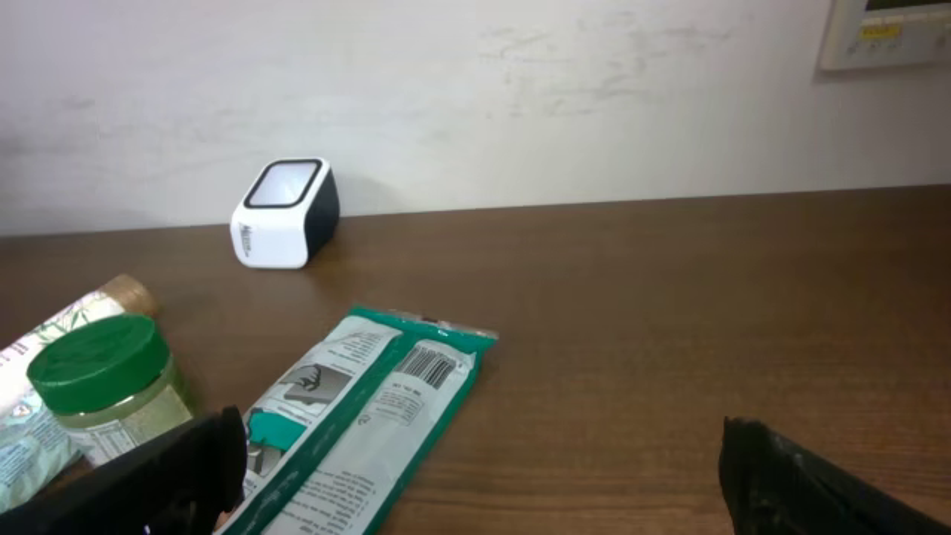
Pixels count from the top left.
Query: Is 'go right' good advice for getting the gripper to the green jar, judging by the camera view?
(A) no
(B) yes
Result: A
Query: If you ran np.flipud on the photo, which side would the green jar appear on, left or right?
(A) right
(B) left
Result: B
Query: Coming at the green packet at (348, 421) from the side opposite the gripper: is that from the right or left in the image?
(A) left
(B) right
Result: A
